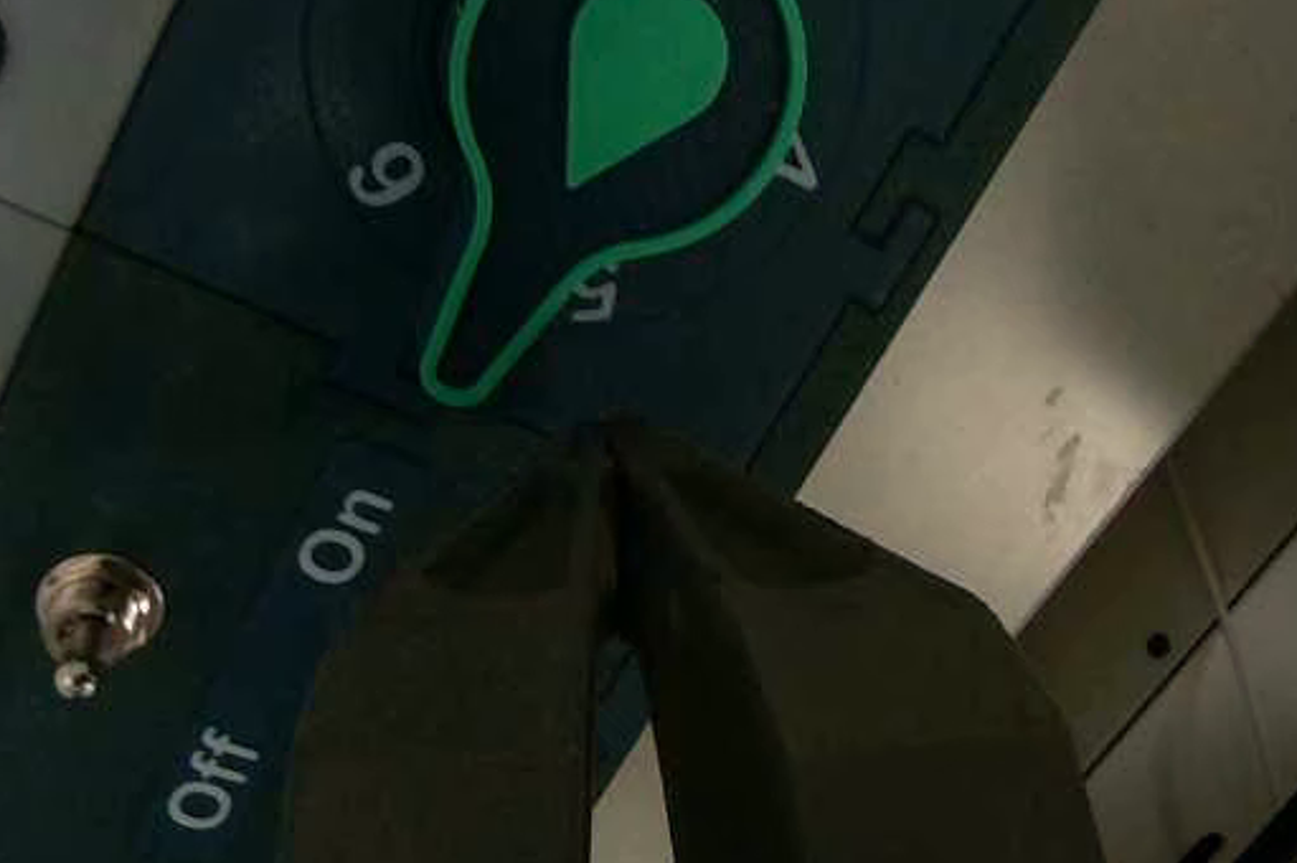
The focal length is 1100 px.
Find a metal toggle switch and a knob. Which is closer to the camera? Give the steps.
Metal toggle switch: at (95, 615), depth ~ 14.9 cm
Knob: at (630, 85), depth ~ 12.2 cm
Comparison: 12.2 < 14.9
Closer to the camera: knob
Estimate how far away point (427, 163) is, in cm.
14.1
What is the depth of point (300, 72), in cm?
13.6
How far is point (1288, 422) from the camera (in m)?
0.402
